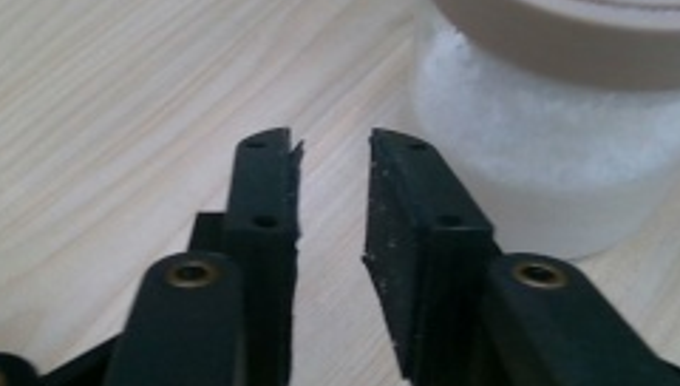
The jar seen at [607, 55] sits 11.5 centimeters from the camera.
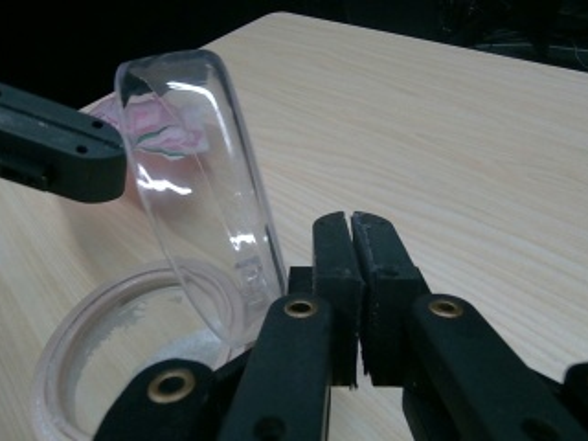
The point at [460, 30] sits 161.2 centimeters from the camera.
